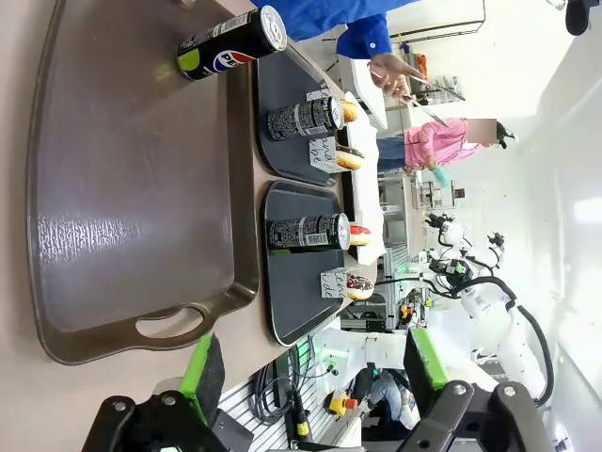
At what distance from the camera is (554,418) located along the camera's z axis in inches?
122.75

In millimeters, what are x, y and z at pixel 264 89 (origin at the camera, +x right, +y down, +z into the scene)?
(-59, -228, 522)

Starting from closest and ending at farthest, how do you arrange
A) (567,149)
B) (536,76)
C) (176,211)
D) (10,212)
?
(10,212)
(176,211)
(567,149)
(536,76)

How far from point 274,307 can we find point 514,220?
15.200 ft

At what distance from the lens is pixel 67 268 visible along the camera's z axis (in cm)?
22.1

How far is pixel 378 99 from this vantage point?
166.6 centimetres

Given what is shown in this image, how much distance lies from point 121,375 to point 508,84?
190.70 inches

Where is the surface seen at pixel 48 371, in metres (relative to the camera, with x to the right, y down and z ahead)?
(-0.194, 0.108, 0.195)

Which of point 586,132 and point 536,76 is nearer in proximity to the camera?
point 586,132

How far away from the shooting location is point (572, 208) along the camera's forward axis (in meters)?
3.106

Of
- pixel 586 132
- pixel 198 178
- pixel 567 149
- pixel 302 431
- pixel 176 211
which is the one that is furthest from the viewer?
pixel 567 149

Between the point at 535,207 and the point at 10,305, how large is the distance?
16.607 feet

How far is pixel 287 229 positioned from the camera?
0.488 metres

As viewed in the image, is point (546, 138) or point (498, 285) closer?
point (498, 285)

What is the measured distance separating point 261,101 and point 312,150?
0.588 feet

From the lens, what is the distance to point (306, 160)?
0.653 metres

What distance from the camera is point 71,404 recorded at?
0.209 meters

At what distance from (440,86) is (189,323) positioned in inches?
183.87

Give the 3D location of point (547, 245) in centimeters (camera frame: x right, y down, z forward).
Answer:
(330.0, 19.7, 373.4)

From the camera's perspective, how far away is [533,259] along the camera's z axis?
3.944 metres

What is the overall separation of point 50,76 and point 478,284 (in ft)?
4.055

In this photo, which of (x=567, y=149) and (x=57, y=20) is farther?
(x=567, y=149)

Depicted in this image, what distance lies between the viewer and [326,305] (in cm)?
70.1
